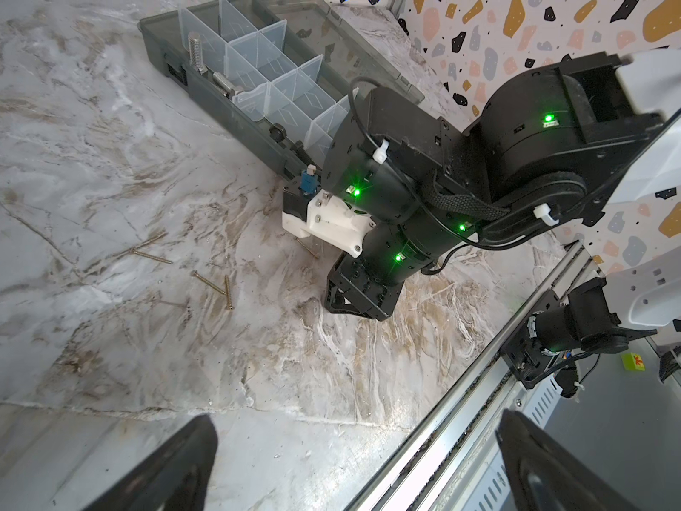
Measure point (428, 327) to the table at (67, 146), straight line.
About 47.3 centimeters
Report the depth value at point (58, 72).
About 37.0 centimeters
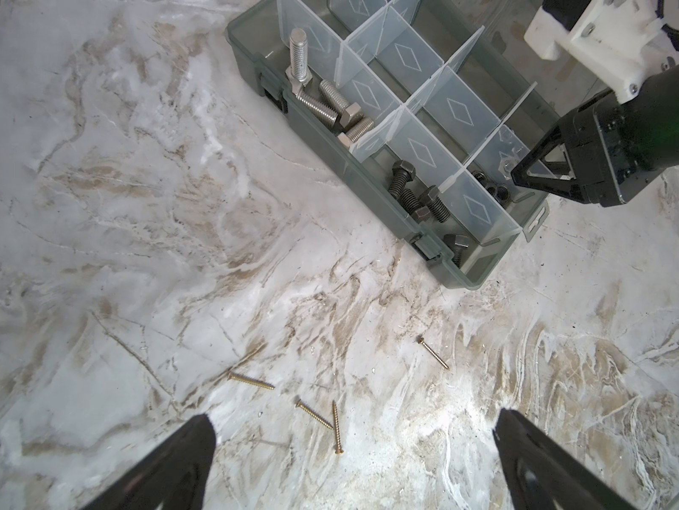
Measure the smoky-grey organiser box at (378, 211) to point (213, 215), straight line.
About 15.2 centimeters
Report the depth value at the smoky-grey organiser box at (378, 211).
About 27.5 centimeters
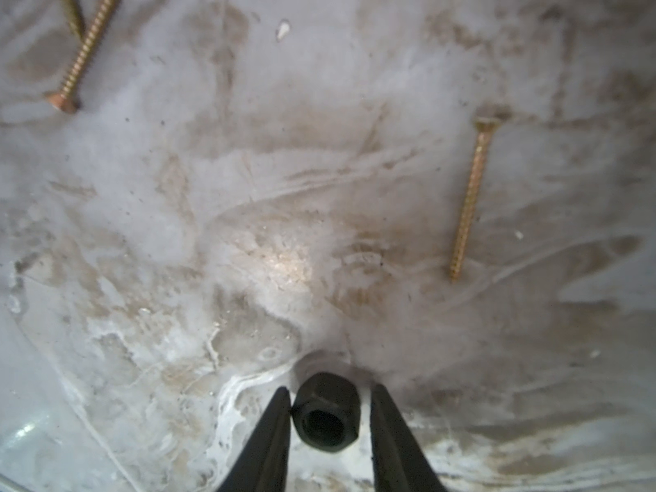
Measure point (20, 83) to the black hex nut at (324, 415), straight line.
About 13.7 centimeters
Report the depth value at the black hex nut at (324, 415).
About 9.3 centimeters
